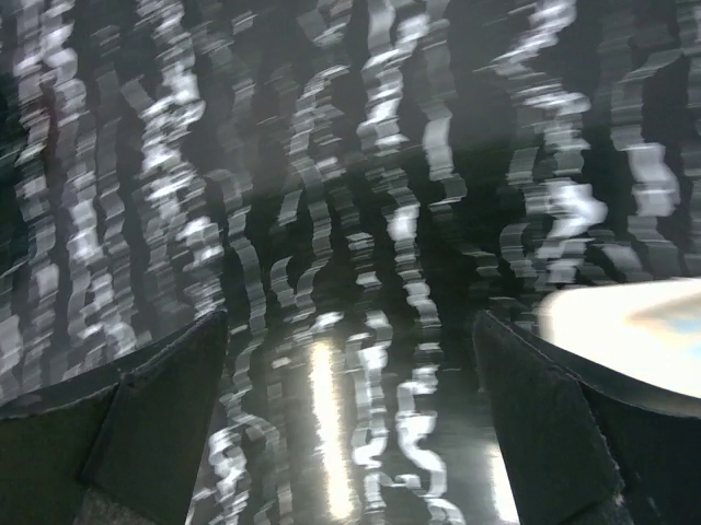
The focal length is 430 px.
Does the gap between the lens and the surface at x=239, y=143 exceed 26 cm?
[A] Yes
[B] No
A
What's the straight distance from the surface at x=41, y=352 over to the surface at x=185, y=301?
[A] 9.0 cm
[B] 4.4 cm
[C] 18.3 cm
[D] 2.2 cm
C
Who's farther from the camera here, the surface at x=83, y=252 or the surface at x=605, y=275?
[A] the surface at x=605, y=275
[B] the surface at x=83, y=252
B
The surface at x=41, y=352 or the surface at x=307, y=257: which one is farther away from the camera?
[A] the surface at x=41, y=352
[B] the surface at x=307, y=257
A
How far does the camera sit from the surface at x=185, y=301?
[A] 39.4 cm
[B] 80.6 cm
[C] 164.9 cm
A
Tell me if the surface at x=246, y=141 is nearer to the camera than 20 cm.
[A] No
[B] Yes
A
